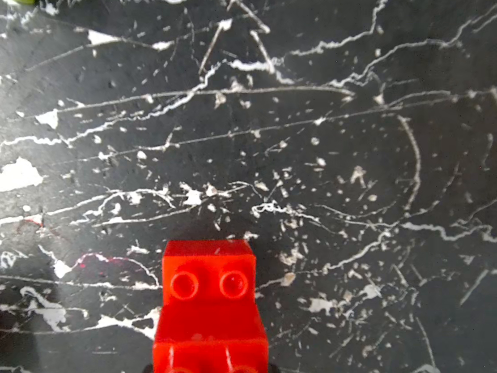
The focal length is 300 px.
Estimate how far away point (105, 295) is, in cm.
12.2
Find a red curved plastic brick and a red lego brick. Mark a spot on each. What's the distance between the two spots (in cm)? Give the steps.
Red curved plastic brick: at (210, 348), depth: about 7.9 cm
Red lego brick: at (207, 269), depth: about 9.7 cm
Gap in the image plane: about 1.6 cm
Depth gap = 9.7 - 7.9 = 1.8 cm
Total distance = sqrt(gap in the image plane^2 + depth gap^2) = sqrt(1.6^2 + 1.8^2) = 2.4 cm
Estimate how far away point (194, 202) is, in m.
0.117
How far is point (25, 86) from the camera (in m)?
0.108
